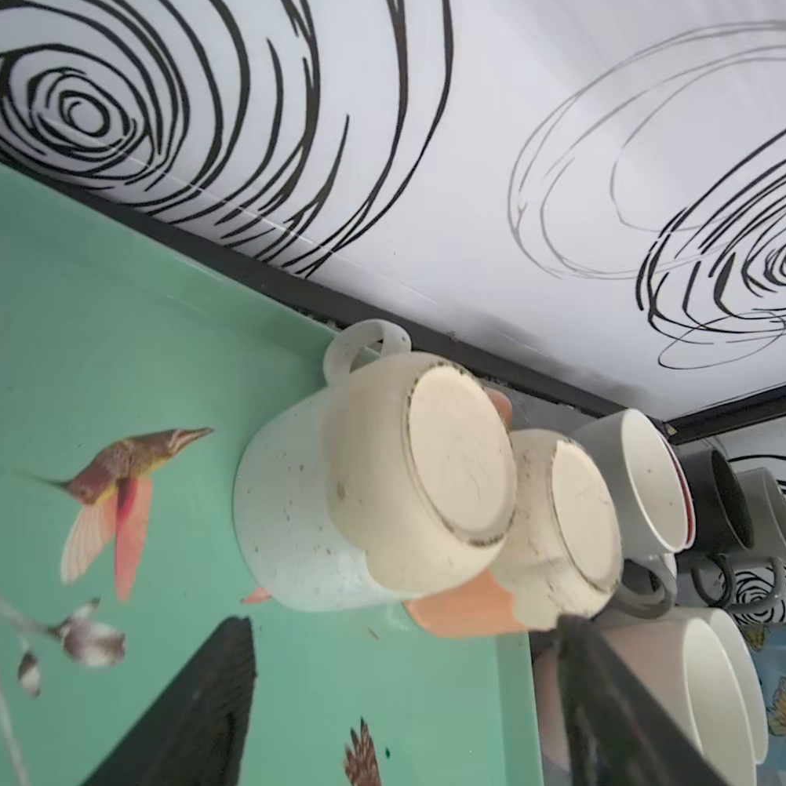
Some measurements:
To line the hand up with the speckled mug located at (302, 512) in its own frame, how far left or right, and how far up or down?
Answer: The alignment correction needed for the speckled mug located at (302, 512) in the gripper frame is 38 mm to the left and 53 mm down.
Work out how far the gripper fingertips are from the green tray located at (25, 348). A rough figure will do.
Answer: Around 174 mm to the green tray located at (25, 348).
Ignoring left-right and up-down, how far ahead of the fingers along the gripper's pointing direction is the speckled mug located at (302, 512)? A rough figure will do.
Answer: Around 83 mm to go.
